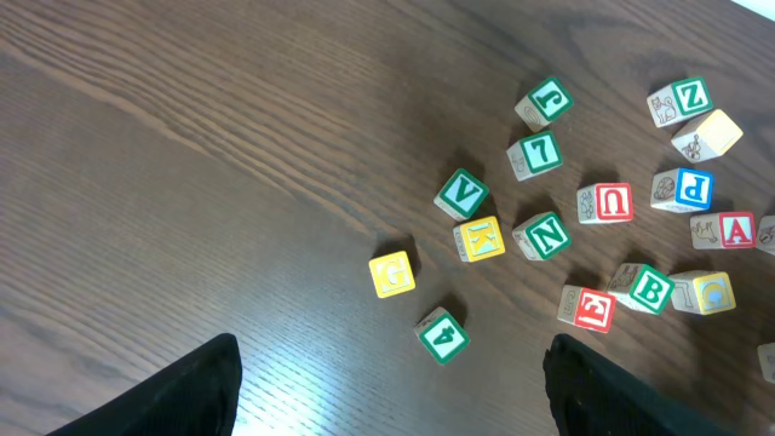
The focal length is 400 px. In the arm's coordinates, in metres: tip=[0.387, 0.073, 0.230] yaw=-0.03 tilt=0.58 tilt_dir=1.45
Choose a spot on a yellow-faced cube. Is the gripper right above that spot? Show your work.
Yellow-faced cube: at (391, 274)
Spot straight below the gripper: (371, 292)
Offset right in the picture ~ 0.016 m
Offset up in the picture ~ 0.015 m
Picture right, in the arm's axes = (cos(yaw), sin(yaw)) = (cos(-0.03), sin(-0.03)) = (1.000, -0.030)
Picture up, in the arm's axes = (-sin(yaw), cos(yaw)) = (0.030, 1.000)
Move = offset right * picture right + offset up * picture up = 0.016 * (1.000, -0.030) + 0.015 * (0.030, 1.000) = (0.016, 0.015) m
New position = tip + move = (0.387, 0.073) + (0.016, 0.015) = (0.403, 0.088) m
Distance to move = sqrt(0.016**2 + 0.015**2) = 0.022 m
Lined up (within 0.02 m)? 0.022 >= 0.02, so no
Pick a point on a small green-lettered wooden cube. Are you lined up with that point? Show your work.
Small green-lettered wooden cube: at (534, 153)
Spot straight below the gripper: (371, 292)
Offset right in the picture ~ 0.130 m
Offset up in the picture ~ 0.113 m
Picture right, in the arm's axes = (cos(yaw), sin(yaw)) = (cos(-0.03), sin(-0.03)) = (1.000, -0.030)
Picture up, in the arm's axes = (-sin(yaw), cos(yaw)) = (0.030, 1.000)
Move = offset right * picture right + offset up * picture up = 0.130 * (1.000, -0.030) + 0.113 * (0.030, 1.000) = (0.133, 0.109) m
New position = tip + move = (0.387, 0.073) + (0.133, 0.109) = (0.520, 0.182) m
Distance to move = sqrt(0.133**2 + 0.109**2) = 0.172 m
Lined up (within 0.02 m)? 0.172 >= 0.02, so no
